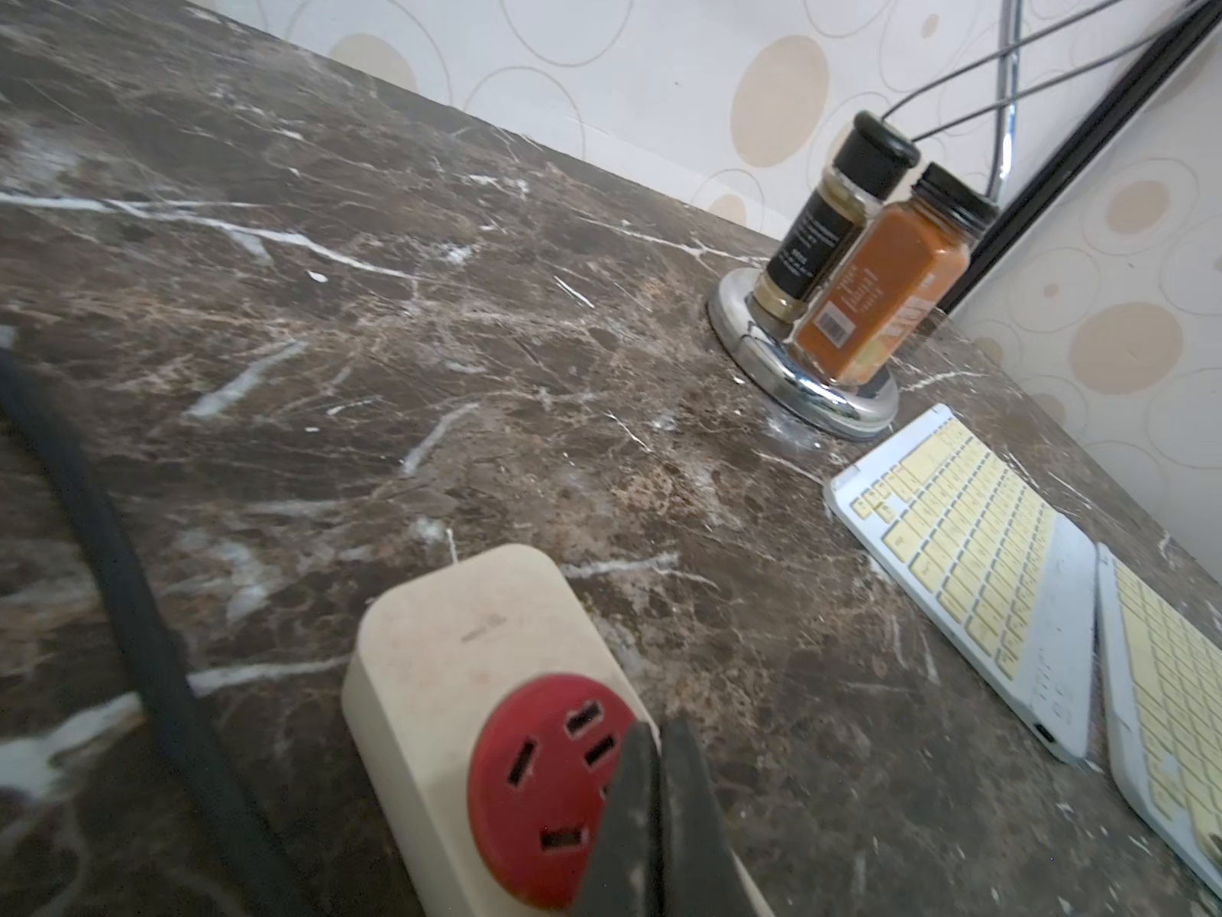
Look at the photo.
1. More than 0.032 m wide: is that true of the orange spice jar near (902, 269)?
Yes.
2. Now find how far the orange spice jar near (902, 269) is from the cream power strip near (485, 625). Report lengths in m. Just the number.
0.252
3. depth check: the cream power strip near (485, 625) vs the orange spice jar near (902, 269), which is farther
orange spice jar
